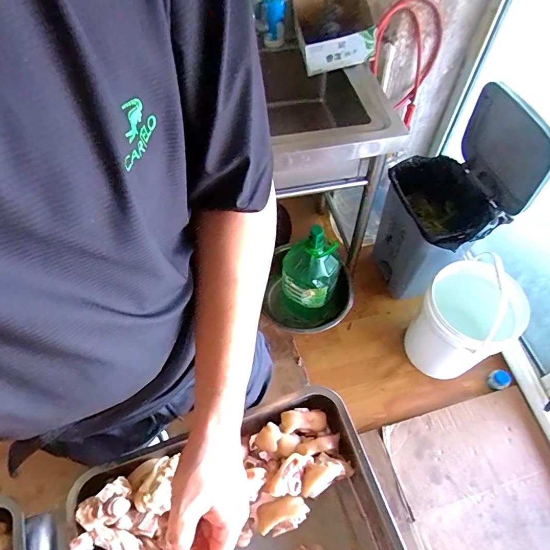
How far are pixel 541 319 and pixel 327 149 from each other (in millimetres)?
993

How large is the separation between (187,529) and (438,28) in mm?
1609

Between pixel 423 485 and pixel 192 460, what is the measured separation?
1203 millimetres

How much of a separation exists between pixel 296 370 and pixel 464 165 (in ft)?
3.29

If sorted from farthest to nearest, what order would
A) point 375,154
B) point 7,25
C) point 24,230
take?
1. point 375,154
2. point 24,230
3. point 7,25

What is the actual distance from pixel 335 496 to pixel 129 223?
0.48 meters

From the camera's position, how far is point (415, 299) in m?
1.64

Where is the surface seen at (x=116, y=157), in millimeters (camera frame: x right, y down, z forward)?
(-83, -61, 209)

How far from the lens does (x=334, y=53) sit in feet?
3.81

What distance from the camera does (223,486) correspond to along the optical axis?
1.140ft

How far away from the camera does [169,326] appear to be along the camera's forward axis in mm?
350

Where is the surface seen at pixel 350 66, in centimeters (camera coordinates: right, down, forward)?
(22.6, -61.8, 117.3)

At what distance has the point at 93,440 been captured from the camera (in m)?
0.56

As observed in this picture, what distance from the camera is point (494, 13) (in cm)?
132.7

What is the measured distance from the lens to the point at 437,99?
1.58 meters

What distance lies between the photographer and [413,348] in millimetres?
1423

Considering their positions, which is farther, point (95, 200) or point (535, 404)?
point (535, 404)

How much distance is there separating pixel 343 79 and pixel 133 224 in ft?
3.82

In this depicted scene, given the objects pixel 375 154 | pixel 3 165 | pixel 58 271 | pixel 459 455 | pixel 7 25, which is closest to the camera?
pixel 7 25

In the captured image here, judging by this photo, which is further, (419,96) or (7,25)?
(419,96)

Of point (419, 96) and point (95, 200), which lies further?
point (419, 96)

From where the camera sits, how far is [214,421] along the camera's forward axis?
35.1 cm

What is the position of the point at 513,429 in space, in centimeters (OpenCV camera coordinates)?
(85.5, 55.3, 133.0)
